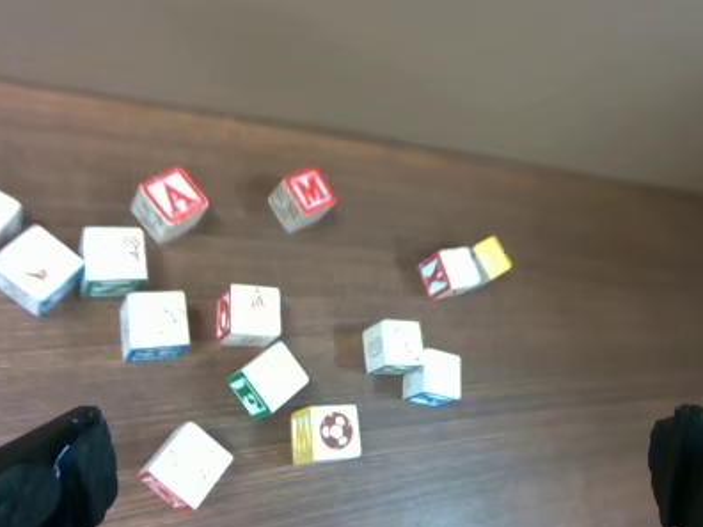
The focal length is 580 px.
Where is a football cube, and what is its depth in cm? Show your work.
Pixel: (325, 424)
Edges: (292, 436), (359, 429)
Span in pixels = √((359 − 292)² + (436 − 429)²) = 67 px
True span ≈ 3.9 cm
Distance from the camera = focal length × true span ÷ span in pixels = 580 × 3.9 ÷ 67 = 33.8 cm
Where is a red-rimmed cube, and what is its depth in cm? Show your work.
Pixel: (302, 199)
Edges: (276, 213), (327, 184)
Span in pixels = √((327 − 276)² + (213 − 184)²) = 59 px
True span ≈ 4.1 cm
Distance from the camera = focal length × true span ÷ span in pixels = 580 × 4.1 ÷ 59 = 40.3 cm
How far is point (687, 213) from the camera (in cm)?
74.9
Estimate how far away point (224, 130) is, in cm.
42.0
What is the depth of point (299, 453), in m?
0.336
